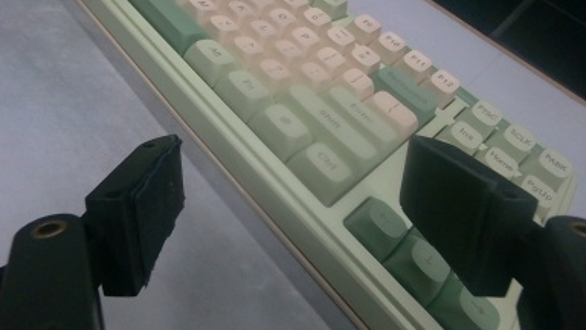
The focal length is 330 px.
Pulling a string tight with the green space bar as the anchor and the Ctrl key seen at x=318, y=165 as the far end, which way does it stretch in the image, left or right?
right
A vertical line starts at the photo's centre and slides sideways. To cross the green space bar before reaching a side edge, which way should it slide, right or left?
left
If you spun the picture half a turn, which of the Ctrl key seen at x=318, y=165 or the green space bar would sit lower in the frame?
the green space bar
